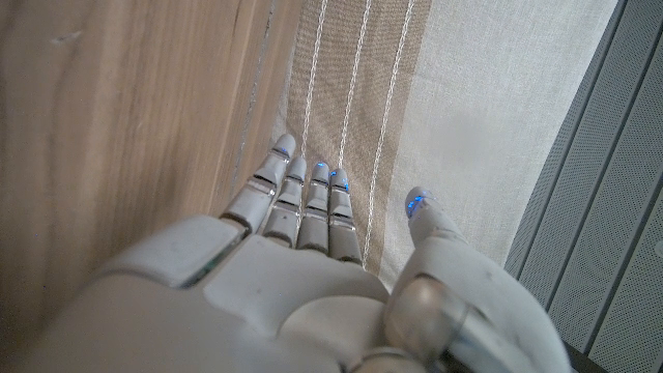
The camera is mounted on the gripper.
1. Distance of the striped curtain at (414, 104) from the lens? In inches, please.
About 24.4 inches from the camera.
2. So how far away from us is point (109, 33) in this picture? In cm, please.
Roughly 10.0 centimetres from the viewpoint.
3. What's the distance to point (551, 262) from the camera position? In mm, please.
1126 millimetres.
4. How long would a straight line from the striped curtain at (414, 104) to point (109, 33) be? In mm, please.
Straight line: 626 millimetres.
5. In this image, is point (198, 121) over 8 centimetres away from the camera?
Yes.
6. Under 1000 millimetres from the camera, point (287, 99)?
Yes.
